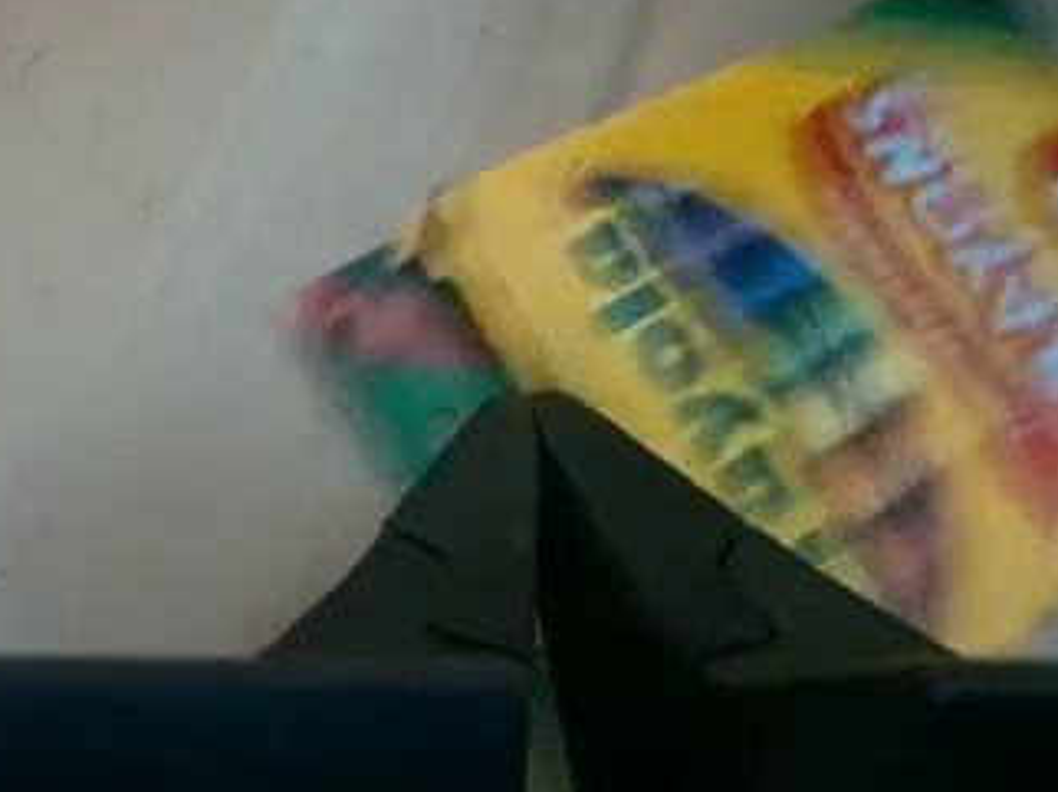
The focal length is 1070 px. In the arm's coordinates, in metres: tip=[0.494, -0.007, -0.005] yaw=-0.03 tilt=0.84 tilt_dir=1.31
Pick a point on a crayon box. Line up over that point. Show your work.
Crayon box: at (872, 317)
Spot straight below the gripper: (518, 446)
Gap right in the picture ~ 0.038 m
Gap up in the picture ~ 0.014 m
Picture right, in the arm's axes = (cos(yaw), sin(yaw)) = (cos(-0.03), sin(-0.03)) = (1.000, -0.030)
Picture up, in the arm's axes = (-sin(yaw), cos(yaw)) = (0.030, 1.000)
Move = gap right * picture right + gap up * picture up = 0.038 * (1.000, -0.030) + 0.014 * (0.030, 1.000) = (0.038, 0.013) m
New position = tip + move = (0.494, -0.007) + (0.038, 0.013) = (0.532, 0.006) m
Distance to move = sqrt(0.038**2 + 0.013**2) = 0.040 m
Lined up before moving (within 0.02 m)? 0.040 >= 0.02, so no
